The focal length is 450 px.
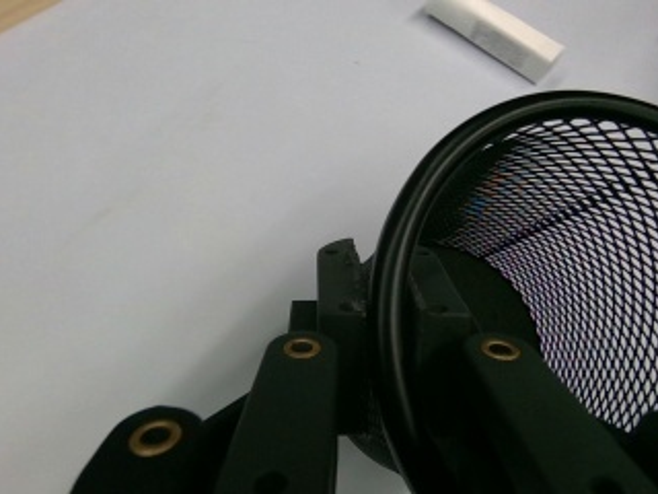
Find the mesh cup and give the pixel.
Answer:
(619, 289)

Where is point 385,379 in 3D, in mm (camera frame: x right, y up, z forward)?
(10, -22, 75)

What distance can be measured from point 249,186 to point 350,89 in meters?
0.090

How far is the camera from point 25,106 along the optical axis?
0.259 metres

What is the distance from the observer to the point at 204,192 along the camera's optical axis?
9.41 inches

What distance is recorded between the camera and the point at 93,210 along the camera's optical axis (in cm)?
23.1

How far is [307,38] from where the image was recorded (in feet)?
0.957

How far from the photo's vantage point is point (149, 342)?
0.203m

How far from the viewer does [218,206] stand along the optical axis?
235mm

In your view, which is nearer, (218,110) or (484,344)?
(484,344)

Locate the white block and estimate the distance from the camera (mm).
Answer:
(496, 33), 276 mm

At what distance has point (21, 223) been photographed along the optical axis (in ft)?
0.743

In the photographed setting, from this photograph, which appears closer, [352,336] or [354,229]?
[352,336]

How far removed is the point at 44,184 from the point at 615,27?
379mm

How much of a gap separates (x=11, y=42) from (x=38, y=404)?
0.749 ft

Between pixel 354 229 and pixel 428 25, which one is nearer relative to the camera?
pixel 354 229

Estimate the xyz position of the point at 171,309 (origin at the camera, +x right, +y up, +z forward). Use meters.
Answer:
(-0.074, -0.030, 0.210)

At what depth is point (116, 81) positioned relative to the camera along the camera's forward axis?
0.885ft

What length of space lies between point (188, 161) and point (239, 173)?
30 millimetres
